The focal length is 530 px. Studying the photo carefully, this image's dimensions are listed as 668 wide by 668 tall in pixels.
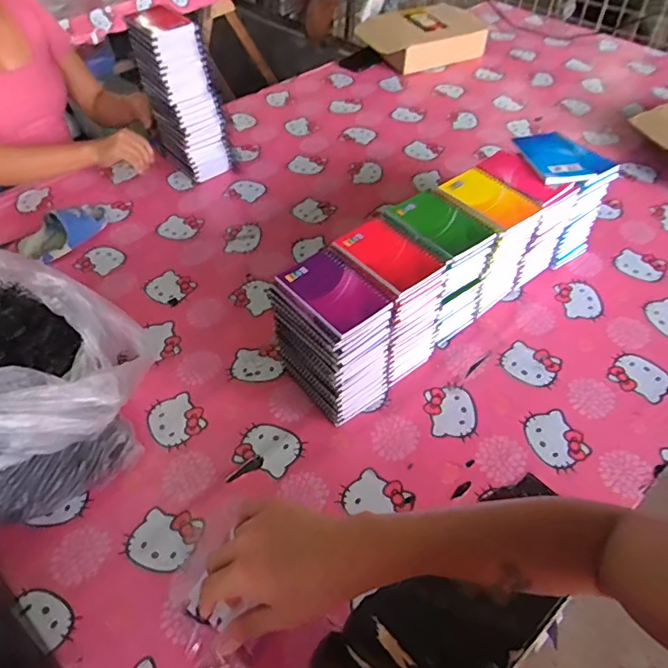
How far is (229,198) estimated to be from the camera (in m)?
1.122

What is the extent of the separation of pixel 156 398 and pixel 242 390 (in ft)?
0.414

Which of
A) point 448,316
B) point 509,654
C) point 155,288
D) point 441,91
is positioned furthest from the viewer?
point 441,91

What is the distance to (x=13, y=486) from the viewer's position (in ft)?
2.005

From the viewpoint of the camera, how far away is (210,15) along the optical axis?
237.2cm

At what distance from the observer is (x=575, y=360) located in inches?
32.61

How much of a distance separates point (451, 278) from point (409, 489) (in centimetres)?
28.6

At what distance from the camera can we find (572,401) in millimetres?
778

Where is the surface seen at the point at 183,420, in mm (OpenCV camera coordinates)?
(-214, 124, 754)

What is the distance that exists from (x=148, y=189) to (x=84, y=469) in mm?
697

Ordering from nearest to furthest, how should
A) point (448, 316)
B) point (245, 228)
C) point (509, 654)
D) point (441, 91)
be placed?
point (509, 654) < point (448, 316) < point (245, 228) < point (441, 91)

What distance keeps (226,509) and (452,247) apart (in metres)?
0.449

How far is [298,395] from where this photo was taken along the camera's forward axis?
77.8 cm

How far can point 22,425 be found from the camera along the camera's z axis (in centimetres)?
59.4

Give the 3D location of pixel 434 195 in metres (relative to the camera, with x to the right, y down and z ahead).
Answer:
(0.151, -0.209, 0.795)

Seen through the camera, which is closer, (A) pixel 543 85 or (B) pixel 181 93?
(B) pixel 181 93

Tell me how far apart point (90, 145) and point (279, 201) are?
0.411 meters

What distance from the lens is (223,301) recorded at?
2.998 feet

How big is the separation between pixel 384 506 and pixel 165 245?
64.2 cm

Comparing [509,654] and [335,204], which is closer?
[509,654]

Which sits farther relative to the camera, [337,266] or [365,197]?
[365,197]

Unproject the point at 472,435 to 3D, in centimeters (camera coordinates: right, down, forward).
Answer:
(19.3, 14.2, 73.6)

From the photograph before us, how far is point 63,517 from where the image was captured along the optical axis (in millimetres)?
667
